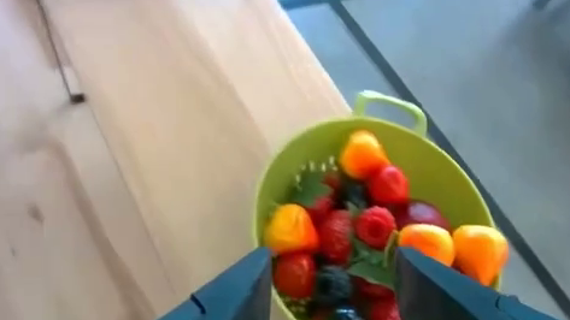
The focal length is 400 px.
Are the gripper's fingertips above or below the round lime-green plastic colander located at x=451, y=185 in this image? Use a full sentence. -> In the image, the gripper's fingertips are below the round lime-green plastic colander located at x=451, y=185.
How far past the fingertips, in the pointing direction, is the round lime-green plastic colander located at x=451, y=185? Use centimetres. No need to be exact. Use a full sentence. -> The along-axis distance from the fingertips to the round lime-green plastic colander located at x=451, y=185 works out to 16 centimetres.
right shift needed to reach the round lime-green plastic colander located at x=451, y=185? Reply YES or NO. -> YES.
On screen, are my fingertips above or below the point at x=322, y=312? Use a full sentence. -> In the photo, the fingertips are above the point at x=322, y=312.
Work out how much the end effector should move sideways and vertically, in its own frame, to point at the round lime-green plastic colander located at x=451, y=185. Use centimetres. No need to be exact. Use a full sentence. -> To line the gripper up with the round lime-green plastic colander located at x=451, y=185 in its own frame, it should move 9 centimetres right and 3 centimetres down.
